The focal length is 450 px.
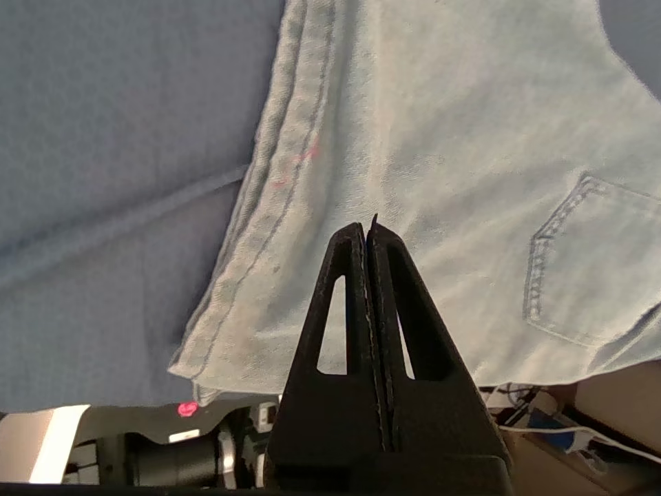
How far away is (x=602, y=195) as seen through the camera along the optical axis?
0.362 meters

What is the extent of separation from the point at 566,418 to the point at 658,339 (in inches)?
38.35

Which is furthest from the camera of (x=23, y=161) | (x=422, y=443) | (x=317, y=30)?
(x=317, y=30)

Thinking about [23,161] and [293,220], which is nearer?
[23,161]

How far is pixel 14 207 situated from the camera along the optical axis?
200 millimetres

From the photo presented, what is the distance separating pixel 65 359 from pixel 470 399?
228 mm

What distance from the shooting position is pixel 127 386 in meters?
0.257

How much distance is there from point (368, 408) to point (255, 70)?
21.5 cm

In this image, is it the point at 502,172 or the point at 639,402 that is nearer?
the point at 502,172

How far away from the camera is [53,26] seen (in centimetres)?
19.8

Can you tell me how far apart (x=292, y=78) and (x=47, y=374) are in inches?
8.06

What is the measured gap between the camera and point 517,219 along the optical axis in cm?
33.5

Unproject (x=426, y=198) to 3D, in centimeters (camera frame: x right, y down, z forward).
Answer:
(6.3, -3.2, 29.7)

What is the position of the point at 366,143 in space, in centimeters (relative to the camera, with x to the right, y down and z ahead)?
(2.1, -5.9, 25.6)

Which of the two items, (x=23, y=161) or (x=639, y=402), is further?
(x=639, y=402)

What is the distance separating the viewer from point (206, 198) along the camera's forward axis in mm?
247

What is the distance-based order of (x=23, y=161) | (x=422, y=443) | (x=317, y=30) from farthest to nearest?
1. (x=317, y=30)
2. (x=23, y=161)
3. (x=422, y=443)

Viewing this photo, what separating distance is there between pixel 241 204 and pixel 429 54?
149mm

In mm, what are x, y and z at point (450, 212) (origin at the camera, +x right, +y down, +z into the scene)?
(82, -24, 307)

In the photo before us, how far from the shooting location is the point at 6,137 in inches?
7.65

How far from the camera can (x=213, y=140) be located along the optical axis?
24.5cm

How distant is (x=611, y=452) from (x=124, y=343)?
4.237 ft

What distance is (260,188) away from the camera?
247mm
